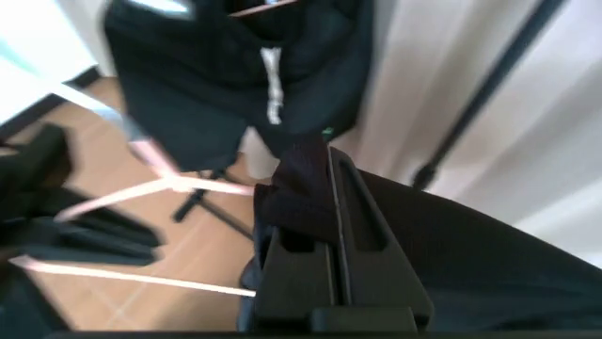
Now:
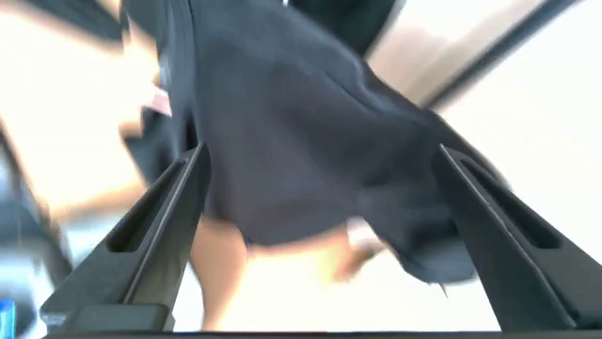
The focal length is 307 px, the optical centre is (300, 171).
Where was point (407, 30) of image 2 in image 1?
[399, 76]
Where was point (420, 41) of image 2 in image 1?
[415, 80]
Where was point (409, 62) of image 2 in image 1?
[412, 101]
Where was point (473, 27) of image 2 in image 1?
[461, 50]
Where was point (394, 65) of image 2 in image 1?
[399, 109]
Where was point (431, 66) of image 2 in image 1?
[435, 97]
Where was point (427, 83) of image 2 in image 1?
[439, 113]
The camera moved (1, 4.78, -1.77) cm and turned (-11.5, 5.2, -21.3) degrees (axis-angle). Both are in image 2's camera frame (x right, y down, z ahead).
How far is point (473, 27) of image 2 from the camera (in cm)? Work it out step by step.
In image 1: (461, 50)
Lens distortion: small
Corrected for the turn = (461, 50) rotated by (11.5, -5.2, 21.3) degrees = (484, 49)
Shift in y = 49 - 27 = 22 px
Pixels from centre = 49 - 171 = -122 px
Depth = (focal length * move down - pixels from centre * move ahead) / shift = (307 * 4.78 - (-122) * (-1.77)) / 22 = (1467.46 - 215.94) / 22 = 1251.52 / 22 = 56.9 cm
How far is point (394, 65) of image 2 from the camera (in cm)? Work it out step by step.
In image 1: (399, 109)
Lens distortion: small
Corrected for the turn = (399, 109) rotated by (11.5, -5.2, 21.3) degrees = (401, 83)
Shift in y = 83 - 65 = 18 px
Pixels from centre = 83 - 171 = -88 px
Depth = (focal length * move down - pixels from centre * move ahead) / shift = (307 * 4.78 - (-88) * (-1.77)) / 18 = (1467.46 - 155.76) / 18 = 1311.7 / 18 = 72.9 cm
